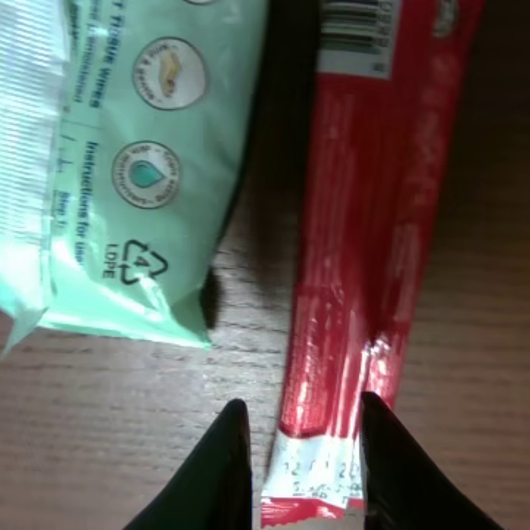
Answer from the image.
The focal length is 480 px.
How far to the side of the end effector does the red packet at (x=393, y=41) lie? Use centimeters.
1.8 cm right.
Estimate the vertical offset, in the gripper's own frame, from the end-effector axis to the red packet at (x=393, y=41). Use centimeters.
7.2 cm up.
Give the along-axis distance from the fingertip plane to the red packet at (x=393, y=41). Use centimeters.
2.4 cm.
